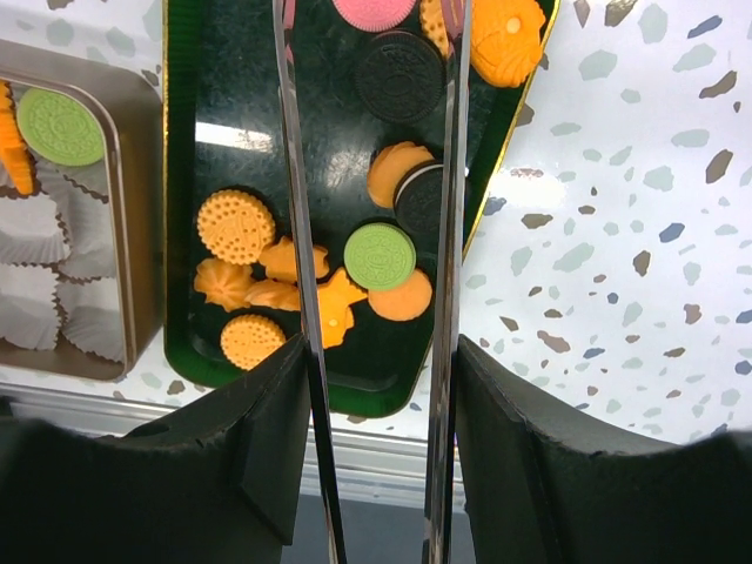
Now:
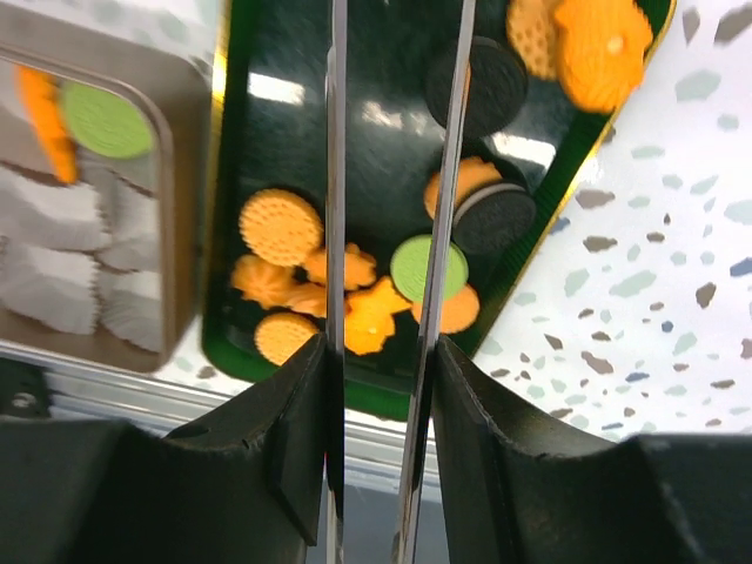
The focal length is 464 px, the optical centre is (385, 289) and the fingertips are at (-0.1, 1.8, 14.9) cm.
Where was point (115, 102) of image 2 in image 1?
[68, 108]
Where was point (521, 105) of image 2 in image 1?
[441, 89]
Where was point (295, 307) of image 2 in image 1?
[253, 301]
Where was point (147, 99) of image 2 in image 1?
[97, 101]
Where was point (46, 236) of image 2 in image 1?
[5, 252]
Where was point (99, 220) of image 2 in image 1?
[57, 231]
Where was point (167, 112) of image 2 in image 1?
[117, 114]
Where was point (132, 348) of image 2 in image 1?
[95, 359]
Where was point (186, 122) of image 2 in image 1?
[138, 127]
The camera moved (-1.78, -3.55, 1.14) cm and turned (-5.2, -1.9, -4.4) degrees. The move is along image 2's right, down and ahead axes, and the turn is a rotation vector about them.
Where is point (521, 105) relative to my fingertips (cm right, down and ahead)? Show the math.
In image 1: (441, 89)
Lens distortion: small
With the camera's turn undone = (441, 89) rotated by (5.2, 1.9, 4.4) degrees = (477, 42)
Parallax in y = 42 − 105 = -63 px
Pixels from centre = 42 − 289 = -247 px
Depth = (focal length × move down − pixels from centre × move ahead) / parallax = (464 × (-3.55) − (-247) × 1.14) / (-63) = (-1647.2 − (-281.58)) / (-63) = -1365.62 / (-63) = 21.7 cm
Right of the camera = (x − centre x) × depth / focal length = (521 − 385) × 21.7 / 464 = 6.4 cm
Down from the camera = (y − centre y) × depth / focal length = (105 − 289) × 21.7 / 464 = -8.6 cm
Offset = (right, down, depth) − fingertips = (6.4, -8.6, 21.7) − (-0.1, 1.8, 14.9) = (6.5, -10.4, 6.8) cm
If I closed now, would that point be between the fingertips? no
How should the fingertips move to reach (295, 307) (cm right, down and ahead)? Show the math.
In image 1: (253, 301)
Lens distortion: small
With the camera's turn undone = (253, 301) rotated by (5.2, 1.9, 4.4) degrees = (270, 249)
Parallax in y = 249 − 307 = -58 px
Pixels from centre = 249 − 289 = -40 px
Depth = (focal length × move down − pixels from centre × move ahead) / parallax = (464 × (-3.55) − (-40) × 1.14) / (-58) = (-1647.2 − (-45.6)) / (-58) = -1601.6 / (-58) = 27.6 cm
Right of the camera = (x − centre x) × depth / focal length = (295 − 385) × 27.6 / 464 = -5.4 cm
Down from the camera = (y − centre y) × depth / focal length = (307 − 289) × 27.6 / 464 = 1.1 cm
Offset = (right, down, depth) − fingertips = (-5.4, 1.1, 27.6) − (-0.1, 1.8, 14.9) = (-5.3, -0.7, 12.7) cm
If I closed now, would that point be between the fingertips? no
